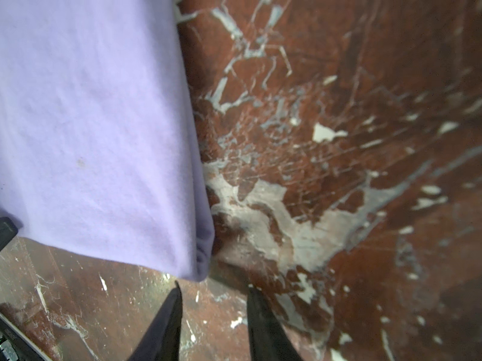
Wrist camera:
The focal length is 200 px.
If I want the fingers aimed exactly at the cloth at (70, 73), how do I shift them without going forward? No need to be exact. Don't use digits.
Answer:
six centimetres left; nine centimetres up
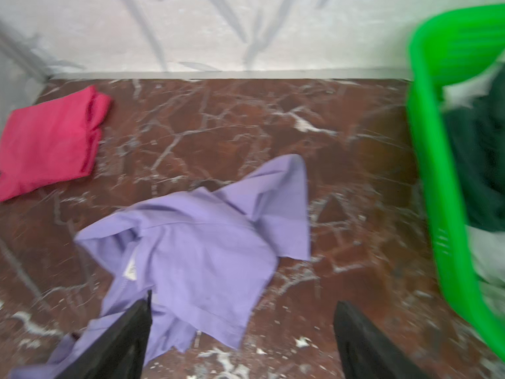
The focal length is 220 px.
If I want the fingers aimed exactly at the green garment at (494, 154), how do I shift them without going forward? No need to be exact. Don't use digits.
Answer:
twenty-six centimetres right; one centimetre up
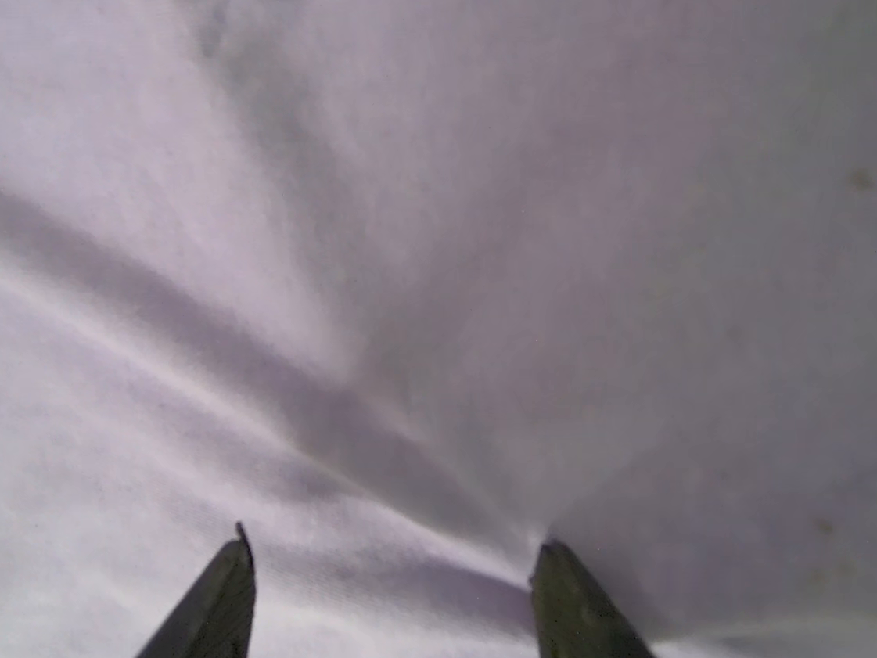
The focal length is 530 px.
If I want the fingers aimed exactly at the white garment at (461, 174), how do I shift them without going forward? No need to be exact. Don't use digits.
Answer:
one centimetre right; six centimetres up
